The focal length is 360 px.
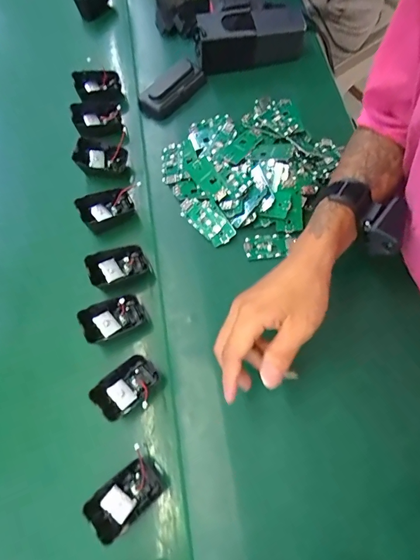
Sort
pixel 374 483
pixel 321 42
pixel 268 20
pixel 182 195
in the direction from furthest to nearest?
1. pixel 321 42
2. pixel 268 20
3. pixel 182 195
4. pixel 374 483

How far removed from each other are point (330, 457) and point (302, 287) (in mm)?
204

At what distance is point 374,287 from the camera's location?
418 mm

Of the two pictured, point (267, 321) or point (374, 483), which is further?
point (374, 483)

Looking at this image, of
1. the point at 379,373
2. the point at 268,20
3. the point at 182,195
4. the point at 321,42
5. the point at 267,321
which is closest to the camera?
the point at 267,321

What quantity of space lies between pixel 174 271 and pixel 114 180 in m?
0.164

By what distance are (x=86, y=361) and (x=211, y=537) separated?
55.4cm

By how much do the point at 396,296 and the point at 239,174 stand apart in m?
0.239

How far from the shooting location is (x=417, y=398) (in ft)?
1.277

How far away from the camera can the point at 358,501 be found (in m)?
0.362

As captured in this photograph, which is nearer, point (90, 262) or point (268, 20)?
point (90, 262)

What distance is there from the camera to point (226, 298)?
43.6cm

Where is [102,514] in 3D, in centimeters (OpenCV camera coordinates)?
(-10.1, 22.1, 34.1)

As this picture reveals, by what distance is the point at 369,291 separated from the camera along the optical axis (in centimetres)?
41.8

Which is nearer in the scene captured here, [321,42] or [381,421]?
[381,421]

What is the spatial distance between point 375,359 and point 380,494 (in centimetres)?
13.5

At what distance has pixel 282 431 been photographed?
1.325 feet

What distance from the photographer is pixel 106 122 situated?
1.742ft

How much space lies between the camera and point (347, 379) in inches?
16.18

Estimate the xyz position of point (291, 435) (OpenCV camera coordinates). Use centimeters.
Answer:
(9.0, 17.2, 40.1)

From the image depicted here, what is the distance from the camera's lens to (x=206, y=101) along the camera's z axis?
568 mm

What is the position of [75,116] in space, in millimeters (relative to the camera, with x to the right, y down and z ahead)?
(-197, -239, 529)

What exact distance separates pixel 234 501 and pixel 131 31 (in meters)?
0.706
